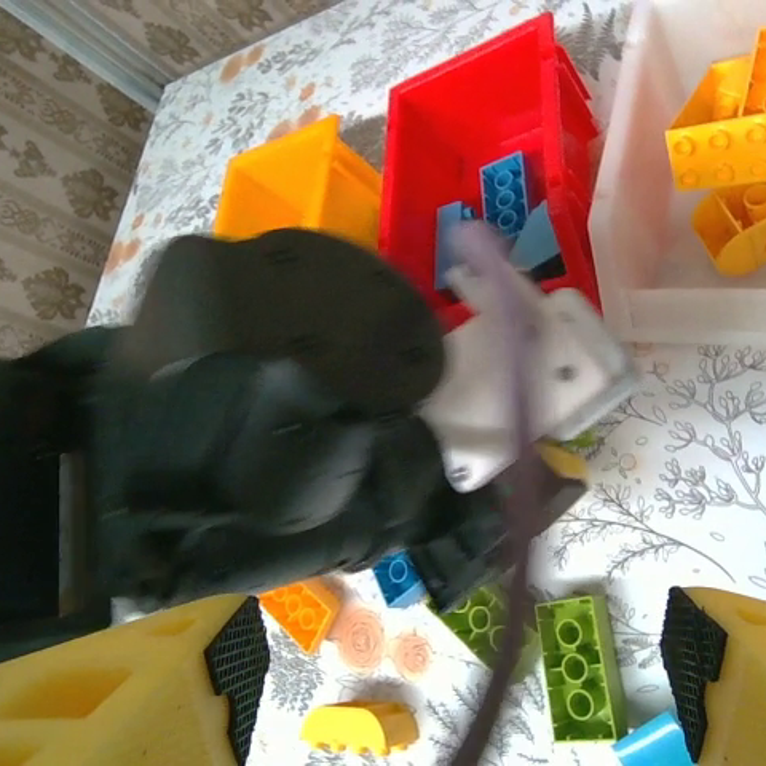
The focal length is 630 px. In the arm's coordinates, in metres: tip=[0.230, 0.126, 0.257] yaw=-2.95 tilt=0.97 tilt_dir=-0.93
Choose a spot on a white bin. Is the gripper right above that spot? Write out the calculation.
White bin: at (645, 272)
Spot straight below the gripper: (746, 631)
Offset right in the picture ~ -0.014 m
Offset up in the picture ~ 0.184 m
Picture right, in the arm's axes = (cos(yaw), sin(yaw)) = (cos(-2.95), sin(-2.95)) = (-0.982, -0.190)
Picture up, in the arm's axes = (-sin(yaw), cos(yaw)) = (0.190, -0.982)
Move = offset right * picture right + offset up * picture up = -0.014 * (-0.982, -0.190) + 0.184 * (0.190, -0.982) = (0.049, -0.178) m
New position = tip + move = (0.230, 0.126) + (0.049, -0.178) = (0.279, -0.052) m
Length of the move = sqrt(0.049**2 + (-0.178)**2) = 0.185 m
Lined up (within 0.02 m)? 0.185 >= 0.02, so no
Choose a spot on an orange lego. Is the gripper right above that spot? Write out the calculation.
Orange lego: at (304, 607)
Spot straight below the gripper: (746, 631)
Offset right in the picture ~ -0.260 m
Offset up in the picture ~ 0.021 m
Picture right, in the arm's axes = (cos(yaw), sin(yaw)) = (cos(-2.95), sin(-2.95)) = (-0.982, -0.190)
Picture up, in the arm's axes = (-sin(yaw), cos(yaw)) = (0.190, -0.982)
Move = offset right * picture right + offset up * picture up = -0.260 * (-0.982, -0.190) + 0.021 * (0.190, -0.982) = (0.259, 0.029) m
New position = tip + move = (0.230, 0.126) + (0.259, 0.029) = (0.489, 0.155) m
Length of the move = sqrt(0.259**2 + 0.029**2) = 0.261 m
Lined up (within 0.02 m)? 0.261 >= 0.02, so no
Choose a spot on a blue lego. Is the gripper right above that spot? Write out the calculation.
Blue lego: at (503, 179)
Spot straight below the gripper: (746, 631)
Offset right in the picture ~ -0.095 m
Offset up in the picture ~ 0.283 m
Picture right, in the arm's axes = (cos(yaw), sin(yaw)) = (cos(-2.95), sin(-2.95)) = (-0.982, -0.190)
Picture up, in the arm's axes = (-sin(yaw), cos(yaw)) = (0.190, -0.982)
Move = offset right * picture right + offset up * picture up = -0.095 * (-0.982, -0.190) + 0.283 * (0.190, -0.982) = (0.147, -0.260) m
New position = tip + move = (0.230, 0.126) + (0.147, -0.260) = (0.377, -0.134) m
Length of the move = sqrt(0.147**2 + (-0.260)**2) = 0.299 m
Lined up (within 0.02 m)? 0.299 >= 0.02, so no
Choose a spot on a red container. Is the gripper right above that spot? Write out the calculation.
Red container: at (506, 96)
Spot straight below the gripper: (746, 631)
Offset right in the picture ~ -0.077 m
Offset up in the picture ~ 0.328 m
Picture right, in the arm's axes = (cos(yaw), sin(yaw)) = (cos(-2.95), sin(-2.95)) = (-0.982, -0.190)
Picture up, in the arm's axes = (-sin(yaw), cos(yaw)) = (0.190, -0.982)
Move = offset right * picture right + offset up * picture up = -0.077 * (-0.982, -0.190) + 0.328 * (0.190, -0.982) = (0.138, -0.307) m
New position = tip + move = (0.230, 0.126) + (0.138, -0.307) = (0.368, -0.181) m
Length of the move = sqrt(0.138**2 + (-0.307)**2) = 0.337 m
Lined up (within 0.02 m)? 0.337 >= 0.02, so no
